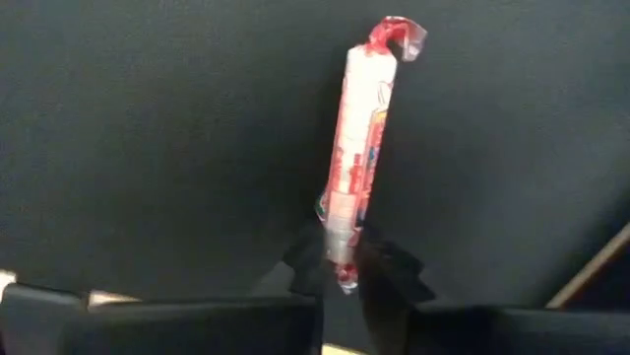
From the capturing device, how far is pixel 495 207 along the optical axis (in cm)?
10.8

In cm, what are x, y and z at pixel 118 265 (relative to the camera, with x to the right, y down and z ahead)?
(-7.4, 3.2, 11.8)

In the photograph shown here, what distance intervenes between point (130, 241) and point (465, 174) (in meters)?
0.116

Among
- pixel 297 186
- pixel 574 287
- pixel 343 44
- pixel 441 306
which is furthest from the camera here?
pixel 574 287

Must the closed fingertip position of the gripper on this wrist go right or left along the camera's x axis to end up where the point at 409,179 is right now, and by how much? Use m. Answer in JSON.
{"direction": "right", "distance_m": 0.019}

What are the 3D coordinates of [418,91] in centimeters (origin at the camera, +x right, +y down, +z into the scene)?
(2.9, -2.5, 8.9)

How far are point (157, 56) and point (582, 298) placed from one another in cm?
17.5

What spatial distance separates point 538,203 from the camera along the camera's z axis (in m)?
0.108

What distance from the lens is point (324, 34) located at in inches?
3.23

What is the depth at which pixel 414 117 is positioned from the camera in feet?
0.305

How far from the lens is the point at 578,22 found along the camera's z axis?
0.268 feet

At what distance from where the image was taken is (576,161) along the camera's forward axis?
0.329 ft

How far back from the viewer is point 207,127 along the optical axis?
3.68 inches

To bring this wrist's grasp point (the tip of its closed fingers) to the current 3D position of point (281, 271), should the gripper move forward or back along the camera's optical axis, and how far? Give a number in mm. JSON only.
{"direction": "back", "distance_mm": 39}

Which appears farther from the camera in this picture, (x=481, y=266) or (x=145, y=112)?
(x=481, y=266)

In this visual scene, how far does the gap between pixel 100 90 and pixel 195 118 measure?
0.026 meters

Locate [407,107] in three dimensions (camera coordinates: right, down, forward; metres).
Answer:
(0.026, -0.020, 0.091)

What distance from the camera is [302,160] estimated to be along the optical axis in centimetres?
9.9

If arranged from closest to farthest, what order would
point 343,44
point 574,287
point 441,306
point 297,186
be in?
point 441,306 < point 343,44 < point 297,186 < point 574,287

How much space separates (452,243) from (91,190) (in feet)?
0.407

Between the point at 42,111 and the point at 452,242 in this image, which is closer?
the point at 42,111

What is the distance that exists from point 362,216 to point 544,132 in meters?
0.061

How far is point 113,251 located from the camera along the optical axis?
11.4 centimetres

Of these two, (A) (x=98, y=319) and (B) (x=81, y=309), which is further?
(B) (x=81, y=309)

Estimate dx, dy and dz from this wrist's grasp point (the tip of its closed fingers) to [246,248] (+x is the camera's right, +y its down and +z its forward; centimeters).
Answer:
(-3.6, 0.6, 0.6)

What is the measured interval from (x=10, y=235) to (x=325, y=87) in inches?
4.72

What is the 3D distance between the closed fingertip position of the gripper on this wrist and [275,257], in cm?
2.9
